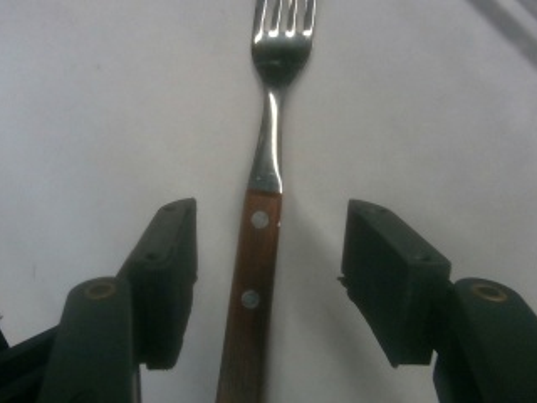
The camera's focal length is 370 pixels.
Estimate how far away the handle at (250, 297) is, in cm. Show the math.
Physical size ≈ 1.4 cm
Edges: (230, 295), (270, 300)
Size in the image = √((270 - 230)² + (300 - 295)²) = 40 px
Distance from the camera = focal length × physical size / size in the image = 370 × 1.4 / 40 = 12.9 cm
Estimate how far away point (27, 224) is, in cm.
14.5
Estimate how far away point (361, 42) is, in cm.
14.1
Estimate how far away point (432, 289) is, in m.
0.068
